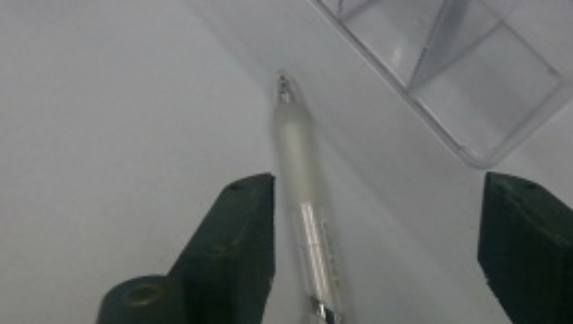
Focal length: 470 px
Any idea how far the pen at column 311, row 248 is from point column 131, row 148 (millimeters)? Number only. 75
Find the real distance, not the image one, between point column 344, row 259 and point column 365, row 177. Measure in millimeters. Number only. 31
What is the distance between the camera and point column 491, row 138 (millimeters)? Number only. 173
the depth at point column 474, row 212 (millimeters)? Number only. 164
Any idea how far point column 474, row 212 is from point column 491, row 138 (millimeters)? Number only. 30
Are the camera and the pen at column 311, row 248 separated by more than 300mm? no
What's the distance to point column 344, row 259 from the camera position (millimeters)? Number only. 161
